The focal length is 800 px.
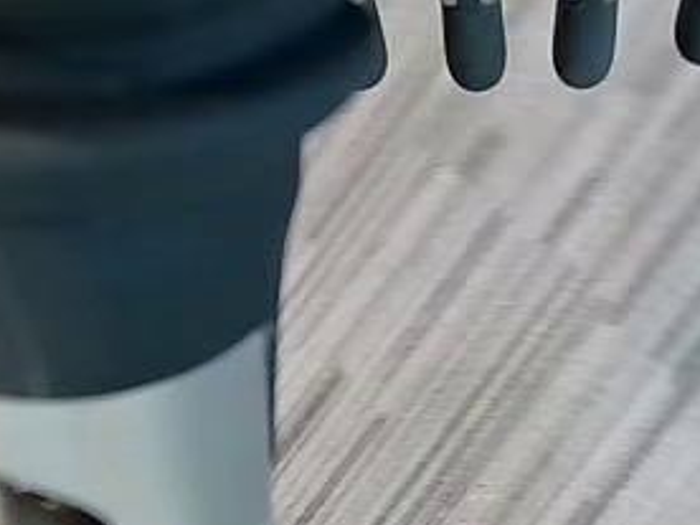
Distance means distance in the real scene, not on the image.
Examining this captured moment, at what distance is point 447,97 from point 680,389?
37.3 cm

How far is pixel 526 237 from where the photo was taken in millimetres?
731

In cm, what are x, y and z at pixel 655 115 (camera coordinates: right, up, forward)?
(27.4, 13.2, 68.8)

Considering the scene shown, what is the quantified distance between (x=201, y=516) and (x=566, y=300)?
0.654 m

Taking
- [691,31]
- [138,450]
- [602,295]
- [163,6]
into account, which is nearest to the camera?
[163,6]

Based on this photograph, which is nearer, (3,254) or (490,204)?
(3,254)

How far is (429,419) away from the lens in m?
0.741

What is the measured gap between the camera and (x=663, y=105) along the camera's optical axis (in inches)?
27.01

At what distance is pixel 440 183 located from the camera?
79.7 centimetres

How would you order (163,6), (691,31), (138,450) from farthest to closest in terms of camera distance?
(691,31) → (138,450) → (163,6)

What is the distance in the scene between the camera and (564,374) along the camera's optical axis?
2.235 ft

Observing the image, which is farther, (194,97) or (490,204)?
(490,204)

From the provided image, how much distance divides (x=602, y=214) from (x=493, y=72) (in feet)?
1.773

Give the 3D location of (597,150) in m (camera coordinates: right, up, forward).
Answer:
(0.228, 0.102, 0.712)

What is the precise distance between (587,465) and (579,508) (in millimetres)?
35

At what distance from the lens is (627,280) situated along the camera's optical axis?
67.0 cm

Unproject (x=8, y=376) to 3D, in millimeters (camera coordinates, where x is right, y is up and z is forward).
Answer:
(-26, -9, 64)

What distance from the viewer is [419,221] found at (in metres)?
0.801

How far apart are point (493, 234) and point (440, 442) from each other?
0.655 ft

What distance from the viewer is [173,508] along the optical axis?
0.074 m

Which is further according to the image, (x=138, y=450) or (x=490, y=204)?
(x=490, y=204)

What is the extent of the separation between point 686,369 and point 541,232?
177 mm

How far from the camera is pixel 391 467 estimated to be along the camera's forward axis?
751mm
